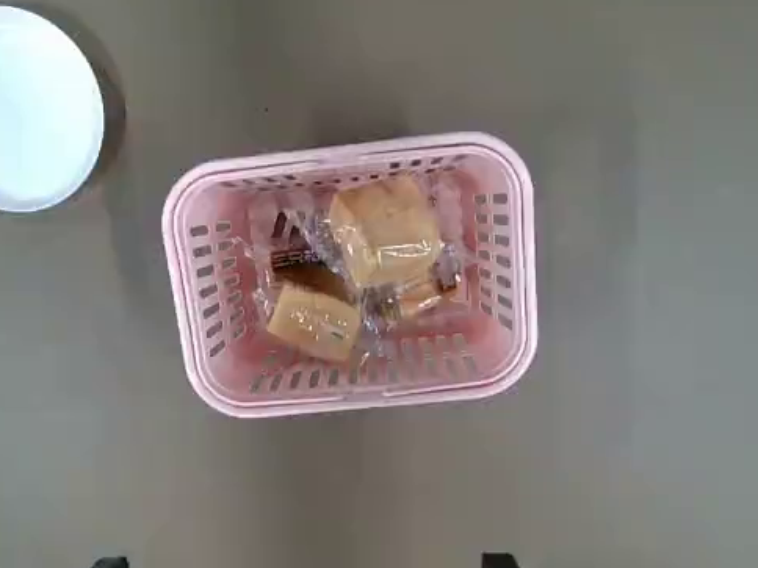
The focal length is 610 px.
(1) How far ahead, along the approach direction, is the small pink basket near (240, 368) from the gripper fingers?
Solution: 39.9 cm.
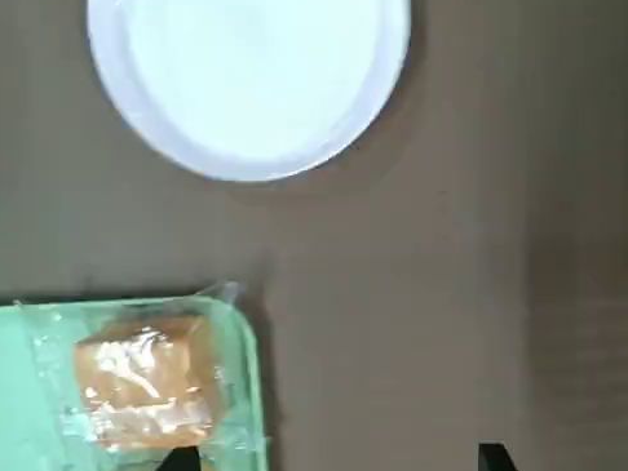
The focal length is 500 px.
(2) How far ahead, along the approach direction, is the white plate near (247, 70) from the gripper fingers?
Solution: 16.7 cm.
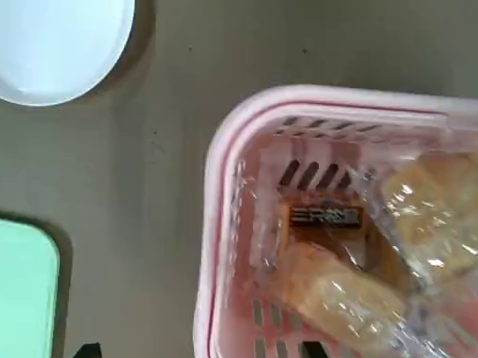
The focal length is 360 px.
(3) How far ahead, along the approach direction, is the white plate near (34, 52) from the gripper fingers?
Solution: 19.2 cm.
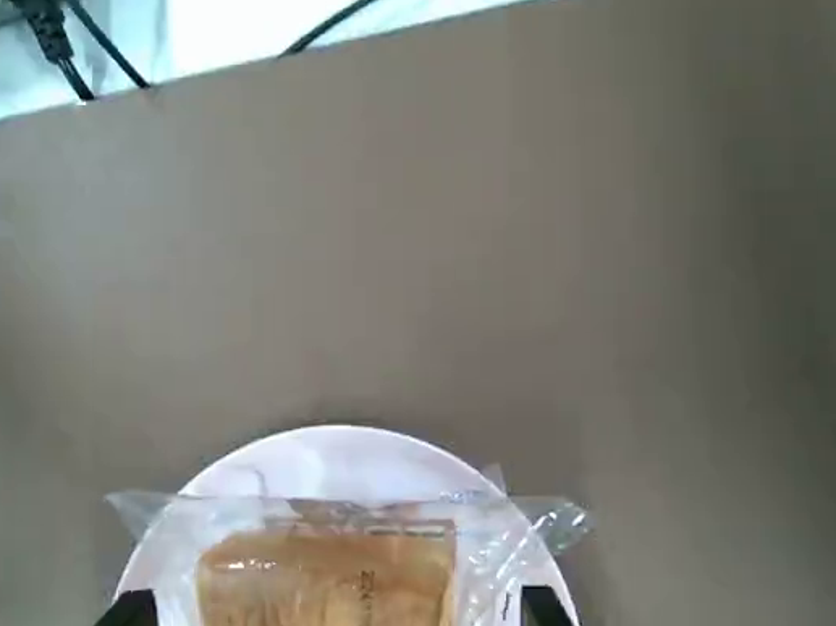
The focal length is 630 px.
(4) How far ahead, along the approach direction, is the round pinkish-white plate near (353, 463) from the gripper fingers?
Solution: 10.4 cm.
